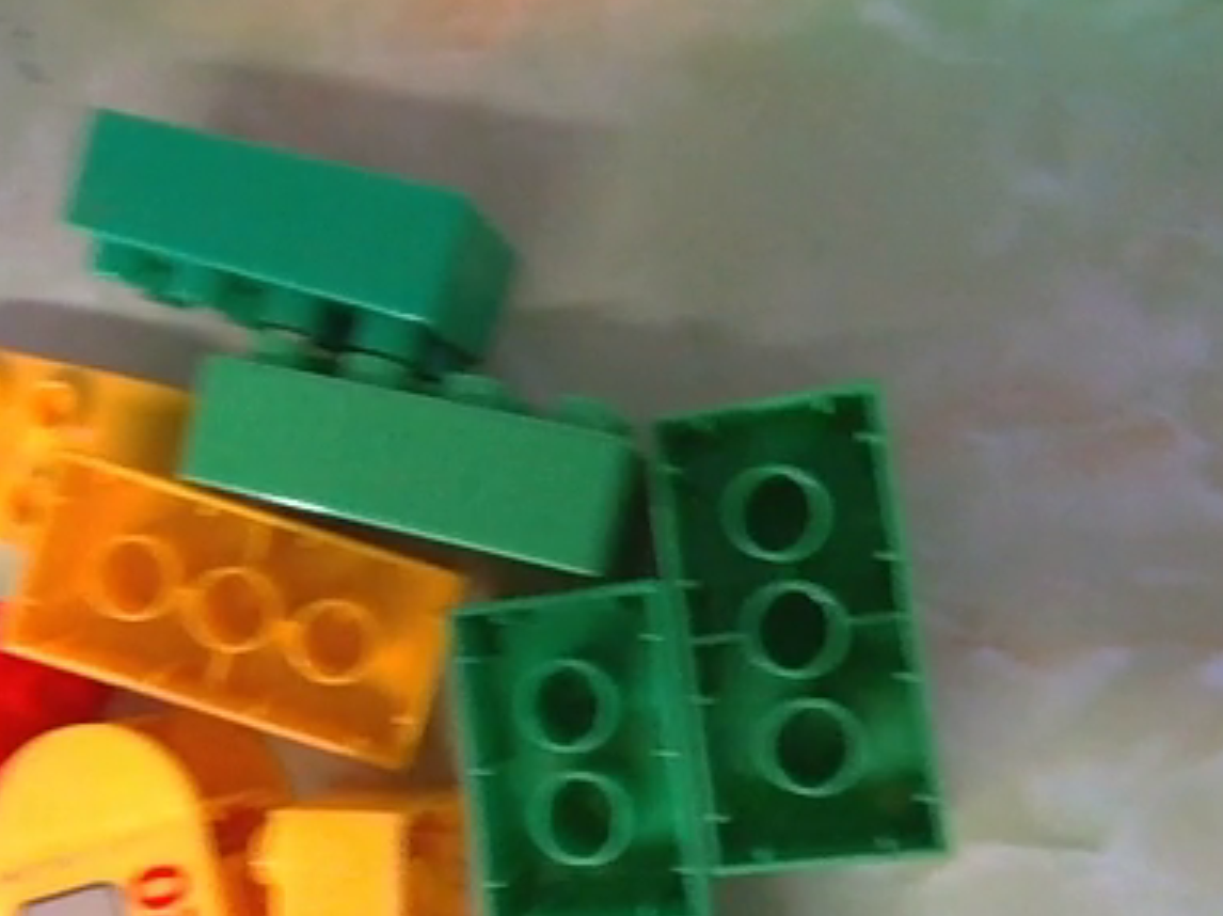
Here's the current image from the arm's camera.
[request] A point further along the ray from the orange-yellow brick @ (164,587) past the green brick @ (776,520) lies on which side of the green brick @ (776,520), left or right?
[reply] right
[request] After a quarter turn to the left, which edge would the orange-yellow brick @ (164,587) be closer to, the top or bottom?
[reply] bottom
